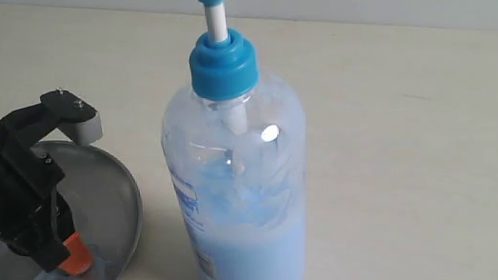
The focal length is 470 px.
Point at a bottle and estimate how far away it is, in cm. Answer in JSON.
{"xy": [233, 126], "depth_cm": 24.8}
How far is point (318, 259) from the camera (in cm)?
40.6
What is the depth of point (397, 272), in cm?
38.7
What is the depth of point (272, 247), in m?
0.31
